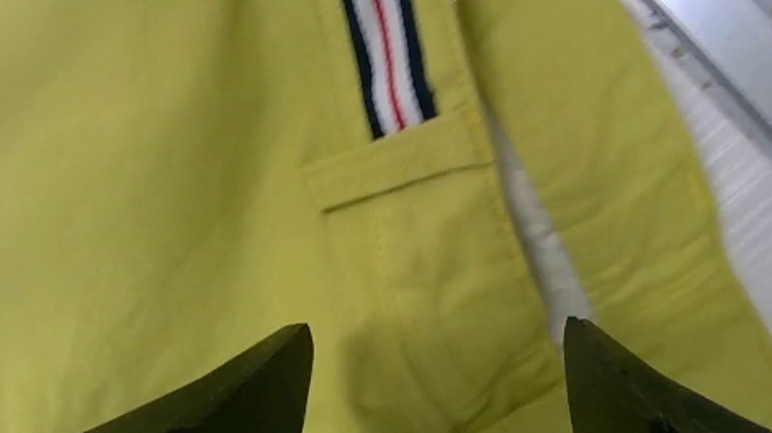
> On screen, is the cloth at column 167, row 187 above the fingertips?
yes
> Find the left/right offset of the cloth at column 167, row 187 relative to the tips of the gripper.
left by 8.0 centimetres
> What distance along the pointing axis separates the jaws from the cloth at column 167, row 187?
5.5 centimetres
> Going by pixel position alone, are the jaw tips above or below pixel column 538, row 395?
above
